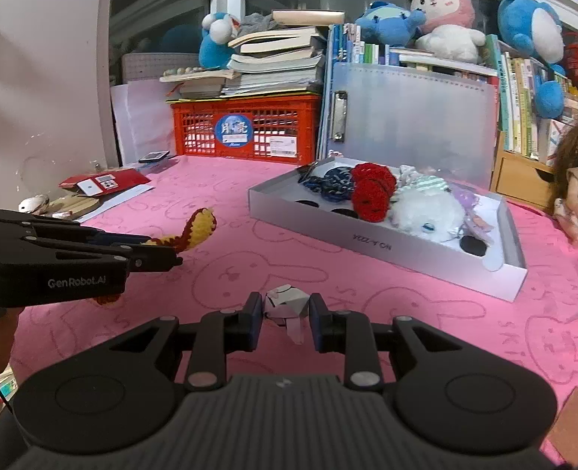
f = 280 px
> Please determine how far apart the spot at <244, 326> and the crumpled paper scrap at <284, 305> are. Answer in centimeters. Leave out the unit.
4.3
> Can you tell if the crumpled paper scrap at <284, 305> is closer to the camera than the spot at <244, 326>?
No.
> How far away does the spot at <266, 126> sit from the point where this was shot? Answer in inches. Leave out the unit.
22.1
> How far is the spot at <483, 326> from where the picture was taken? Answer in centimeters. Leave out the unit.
16.9
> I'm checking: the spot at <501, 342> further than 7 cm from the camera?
Yes.
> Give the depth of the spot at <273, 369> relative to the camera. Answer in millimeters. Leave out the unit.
152
